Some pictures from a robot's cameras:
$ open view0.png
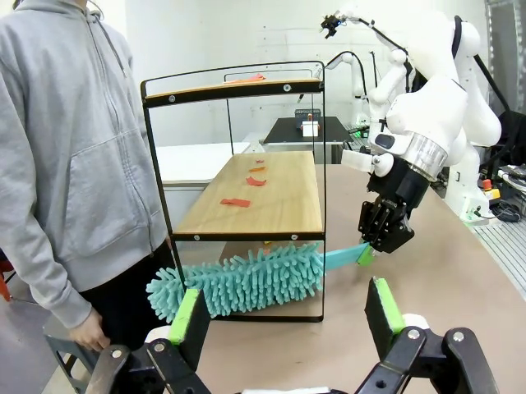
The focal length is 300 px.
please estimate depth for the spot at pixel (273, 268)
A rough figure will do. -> The spot at pixel (273, 268) sits about 44 cm away.
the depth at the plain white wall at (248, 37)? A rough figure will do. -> Depth: 320 cm.
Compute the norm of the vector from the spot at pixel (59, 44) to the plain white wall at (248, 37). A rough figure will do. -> My estimate is 331 cm.
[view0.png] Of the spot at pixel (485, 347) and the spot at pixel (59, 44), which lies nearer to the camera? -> That would be the spot at pixel (485, 347).
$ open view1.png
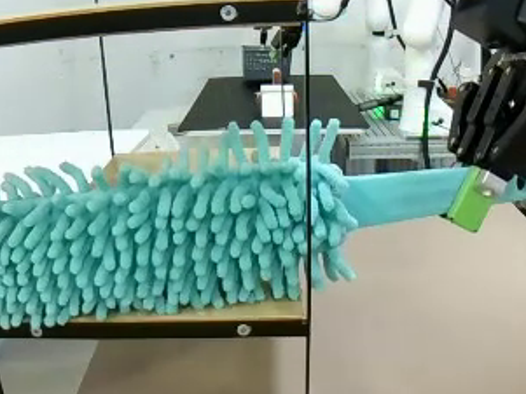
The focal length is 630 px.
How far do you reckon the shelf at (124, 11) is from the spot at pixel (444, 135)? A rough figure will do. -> roughly 185 cm
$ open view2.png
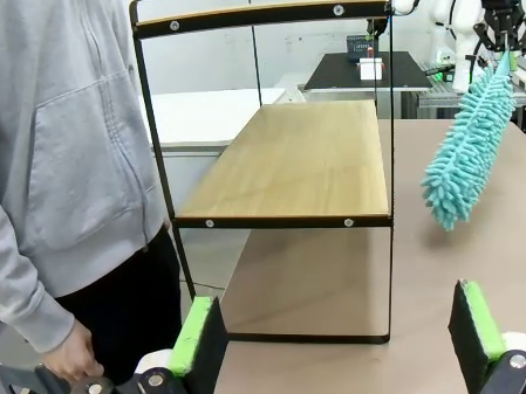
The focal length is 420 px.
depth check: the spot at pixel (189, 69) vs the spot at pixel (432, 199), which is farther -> It would be the spot at pixel (189, 69).
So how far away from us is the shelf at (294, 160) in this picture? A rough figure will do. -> It's roughly 48 cm from the lens.
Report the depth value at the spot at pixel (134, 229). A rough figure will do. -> I'd estimate 60 cm.
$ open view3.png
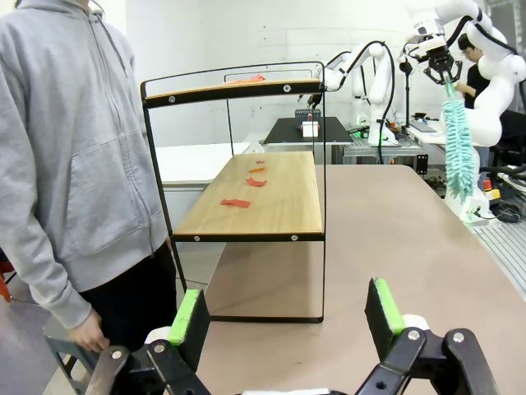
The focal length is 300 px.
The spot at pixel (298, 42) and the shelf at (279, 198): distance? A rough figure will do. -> roughly 333 cm
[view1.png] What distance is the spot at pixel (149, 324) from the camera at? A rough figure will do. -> 36 cm, roughly.
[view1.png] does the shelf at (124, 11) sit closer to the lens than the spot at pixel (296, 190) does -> Yes
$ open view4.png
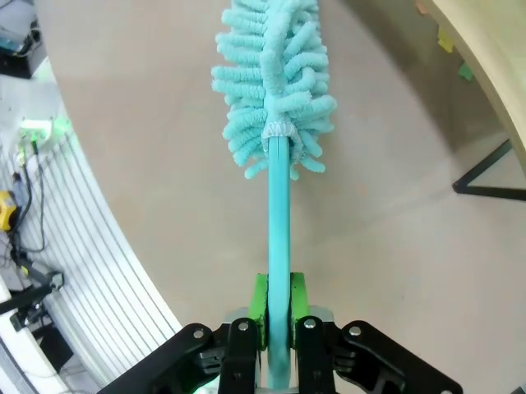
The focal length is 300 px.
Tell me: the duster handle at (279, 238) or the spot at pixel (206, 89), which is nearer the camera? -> The duster handle at (279, 238) is the nearer one.
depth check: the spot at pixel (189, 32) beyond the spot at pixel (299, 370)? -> Yes
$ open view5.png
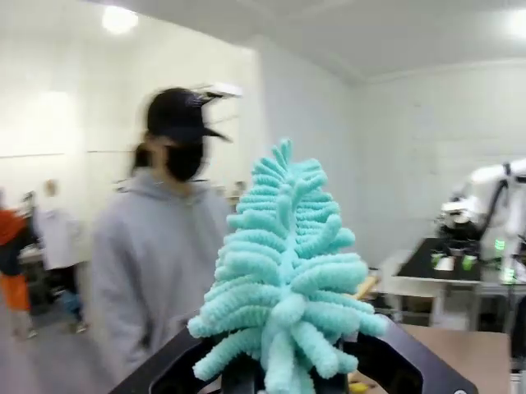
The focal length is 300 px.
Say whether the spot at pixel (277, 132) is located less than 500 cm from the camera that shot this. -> Yes
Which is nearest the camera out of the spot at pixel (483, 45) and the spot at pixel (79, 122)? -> I'd say the spot at pixel (483, 45).
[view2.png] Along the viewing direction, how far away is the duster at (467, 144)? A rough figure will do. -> Somewhere near 55 cm.
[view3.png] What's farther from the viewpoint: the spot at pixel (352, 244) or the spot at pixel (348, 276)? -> That would be the spot at pixel (352, 244).
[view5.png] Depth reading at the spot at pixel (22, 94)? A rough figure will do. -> The camera is 362 cm from the spot at pixel (22, 94).
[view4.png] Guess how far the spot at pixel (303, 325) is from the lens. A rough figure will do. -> Estimated at 10 cm.
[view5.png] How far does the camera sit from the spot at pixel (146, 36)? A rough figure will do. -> Looks like 416 cm.
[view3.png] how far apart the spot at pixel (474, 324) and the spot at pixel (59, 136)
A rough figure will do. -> Just about 72 cm.
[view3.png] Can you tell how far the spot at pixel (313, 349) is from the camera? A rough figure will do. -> About 38 cm.
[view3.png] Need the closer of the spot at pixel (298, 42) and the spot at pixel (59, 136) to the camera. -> The spot at pixel (59, 136).
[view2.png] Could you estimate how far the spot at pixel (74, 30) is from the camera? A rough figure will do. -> I'd estimate 48 cm.
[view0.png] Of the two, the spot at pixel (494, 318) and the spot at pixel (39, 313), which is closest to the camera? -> The spot at pixel (494, 318) is closer.
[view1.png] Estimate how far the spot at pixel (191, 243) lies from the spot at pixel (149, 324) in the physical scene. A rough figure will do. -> Roughly 5 cm.
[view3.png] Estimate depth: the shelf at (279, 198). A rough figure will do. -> 46 cm or so.
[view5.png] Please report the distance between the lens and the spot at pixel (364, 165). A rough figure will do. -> I'd estimate 356 cm.
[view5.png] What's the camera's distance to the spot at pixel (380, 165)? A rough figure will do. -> I'd estimate 344 cm.
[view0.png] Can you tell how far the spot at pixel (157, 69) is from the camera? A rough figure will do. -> 209 cm, roughly.
